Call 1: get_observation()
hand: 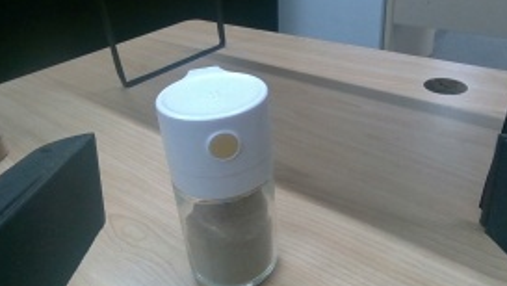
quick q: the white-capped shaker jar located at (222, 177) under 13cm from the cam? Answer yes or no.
No.

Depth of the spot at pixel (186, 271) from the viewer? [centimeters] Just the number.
34.2

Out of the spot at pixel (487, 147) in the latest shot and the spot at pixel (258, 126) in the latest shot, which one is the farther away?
spot at pixel (487, 147) in the latest shot

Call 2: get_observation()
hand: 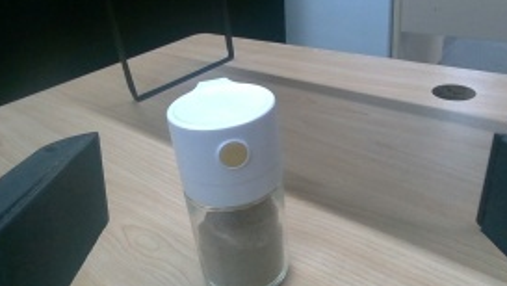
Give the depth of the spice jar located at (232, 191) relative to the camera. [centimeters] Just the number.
27.2

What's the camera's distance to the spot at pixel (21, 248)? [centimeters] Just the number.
6.9

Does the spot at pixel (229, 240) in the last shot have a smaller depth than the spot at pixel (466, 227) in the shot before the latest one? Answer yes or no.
Yes.

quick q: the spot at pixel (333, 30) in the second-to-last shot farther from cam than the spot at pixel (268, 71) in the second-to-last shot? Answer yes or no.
Yes.

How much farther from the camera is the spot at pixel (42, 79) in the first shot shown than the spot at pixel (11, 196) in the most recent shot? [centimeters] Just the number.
69.5

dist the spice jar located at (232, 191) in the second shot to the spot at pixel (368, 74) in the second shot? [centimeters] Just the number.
52.7

